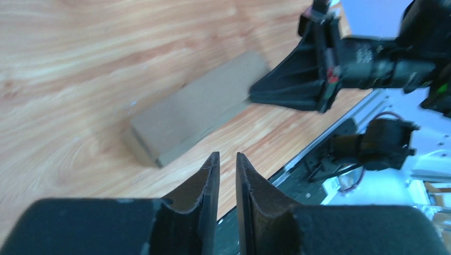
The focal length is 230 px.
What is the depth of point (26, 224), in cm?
3.1
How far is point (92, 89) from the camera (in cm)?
28.1
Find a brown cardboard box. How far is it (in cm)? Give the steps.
Pixel: (169, 127)
Endpoints: (186, 86), (213, 130)
Size in the image = sqrt((213 - 186)^2 + (130 - 86)^2) = 52 px
Real size ≈ 5.6 cm
Distance from the camera = focal length * real size / size in the image = 230 * 5.6 / 52 = 24.8 cm
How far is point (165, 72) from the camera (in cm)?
33.1
